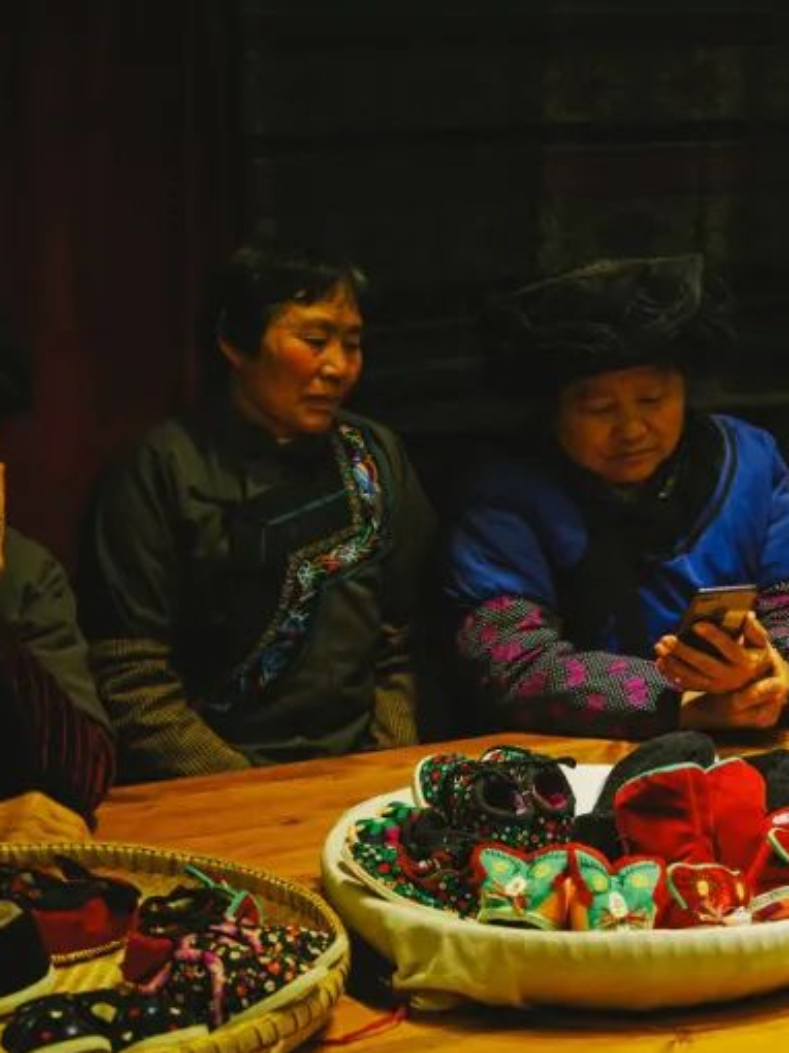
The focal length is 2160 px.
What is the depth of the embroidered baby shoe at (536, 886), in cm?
234.4
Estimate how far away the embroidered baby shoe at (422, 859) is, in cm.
248.4
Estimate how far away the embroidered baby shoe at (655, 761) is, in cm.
270.9
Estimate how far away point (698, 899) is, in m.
2.381
